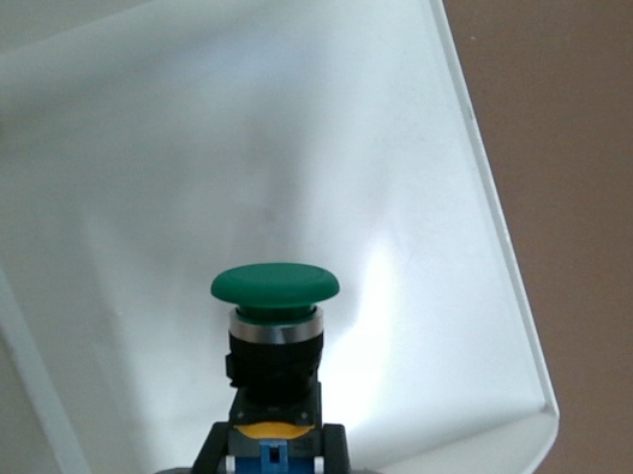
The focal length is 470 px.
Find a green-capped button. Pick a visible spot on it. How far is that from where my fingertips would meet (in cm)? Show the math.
Where the fingertips would meet: pixel (281, 452), depth ≈ 16.4 cm
Green-capped button: pixel (275, 291), depth ≈ 13.8 cm
Forward = object depth − fingertip depth = 13.8 − 16.4 = -2.6 cm
Right of the fingertips ≈ 0.0 cm
Down from the fingertips ≈ -5.8 cm
Straight-line distance = √(forward² + right² + down²) = √((-2.6)² + 0.0² + (-5.8)²) = 6.4 cm
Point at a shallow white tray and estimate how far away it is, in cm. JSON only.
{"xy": [168, 143], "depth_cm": 22.4}
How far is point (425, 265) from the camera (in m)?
0.240
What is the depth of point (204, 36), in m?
0.220
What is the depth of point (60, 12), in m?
0.210
